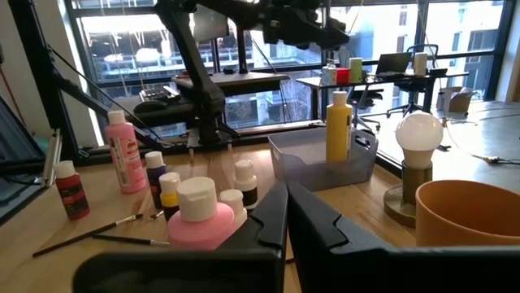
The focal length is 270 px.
**If rows were numbered upward starting from the bottom edge, which of the orange cup or the yellow bottle near (338,109) would be in a lower-numbered row?**
the orange cup

**Looking from the camera, on which side of the orange cup would you fail to find the paintbrush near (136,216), right or left?**
right

**Scanning the picture left to right like English text, which would you reach first, the paintbrush or the orange cup?**
the paintbrush

**If a wiper moved leftward across the whole photo, which would it pass later, the yellow bottle near (338,109) or the pink bottle near (119,133)?**
the pink bottle

**If a depth map placed the orange cup at the distance where the pink bottle near (119,133) really is, would the mapped distance for the orange cup be too high or too low?**
too high

